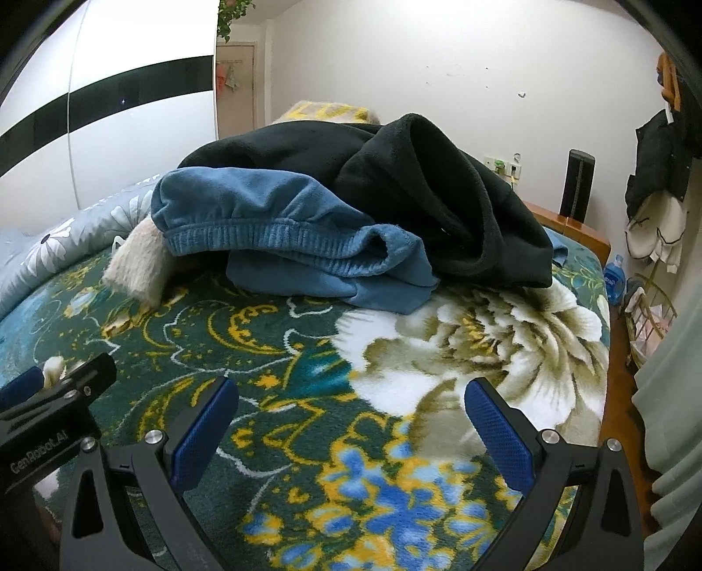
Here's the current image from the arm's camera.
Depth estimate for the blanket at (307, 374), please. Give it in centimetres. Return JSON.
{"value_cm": 16.1}
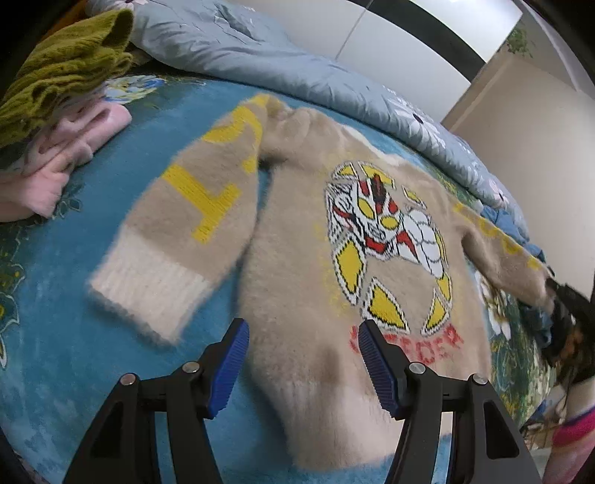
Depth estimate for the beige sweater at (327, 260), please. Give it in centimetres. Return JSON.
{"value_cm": 19.6}
